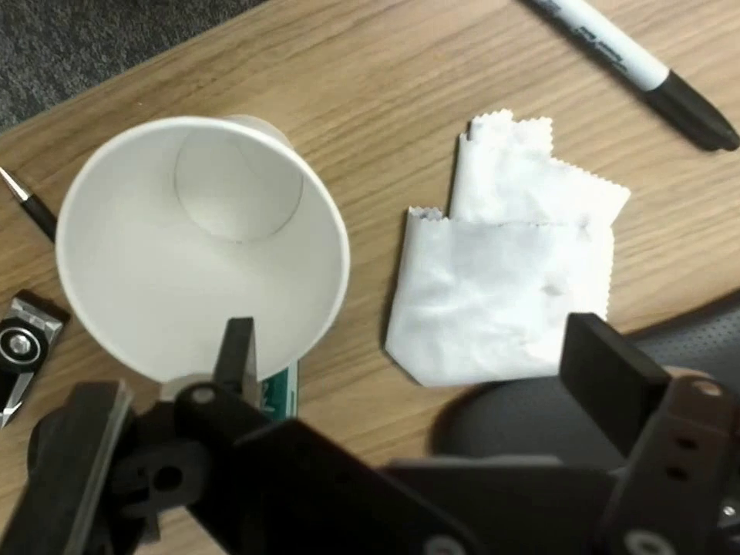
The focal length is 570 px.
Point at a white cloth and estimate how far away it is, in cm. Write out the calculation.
Pixel: (502, 293)
Opposite edges: (484, 381), (535, 119)
Size in the image = √((535 - 484)² + (381 - 119)²) = 267 px
Actual size ≈ 13.0 cm
Distance from the camera = focal length · actual size / size in the image = 570 · 13.0 / 267 = 27.8 cm
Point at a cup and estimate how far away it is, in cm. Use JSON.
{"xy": [194, 254], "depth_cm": 24.8}
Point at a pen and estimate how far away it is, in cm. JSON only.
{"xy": [31, 206], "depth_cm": 27.0}
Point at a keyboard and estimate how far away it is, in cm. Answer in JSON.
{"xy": [734, 332], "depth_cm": 27.2}
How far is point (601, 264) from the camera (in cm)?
27.1
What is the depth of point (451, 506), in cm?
8.7
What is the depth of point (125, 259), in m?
0.20
